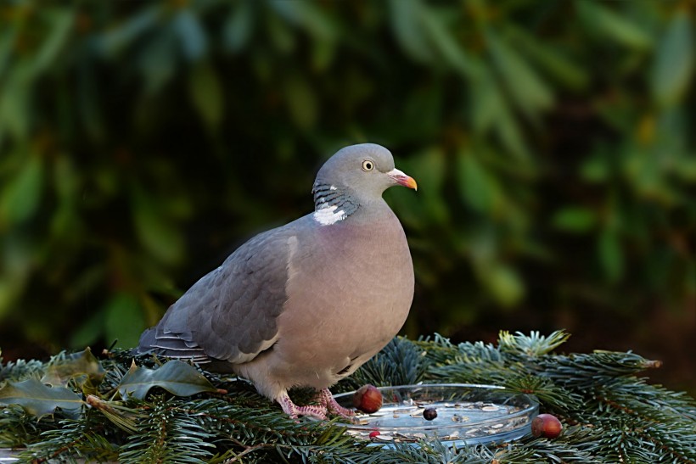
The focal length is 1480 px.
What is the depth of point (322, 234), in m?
1.30
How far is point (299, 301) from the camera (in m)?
1.28
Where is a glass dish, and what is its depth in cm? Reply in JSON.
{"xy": [452, 414], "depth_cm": 125.0}
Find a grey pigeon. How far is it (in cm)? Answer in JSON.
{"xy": [303, 291], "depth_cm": 128.0}
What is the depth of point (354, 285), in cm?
126.2
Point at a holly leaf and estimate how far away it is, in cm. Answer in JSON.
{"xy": [165, 380], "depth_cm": 117.5}
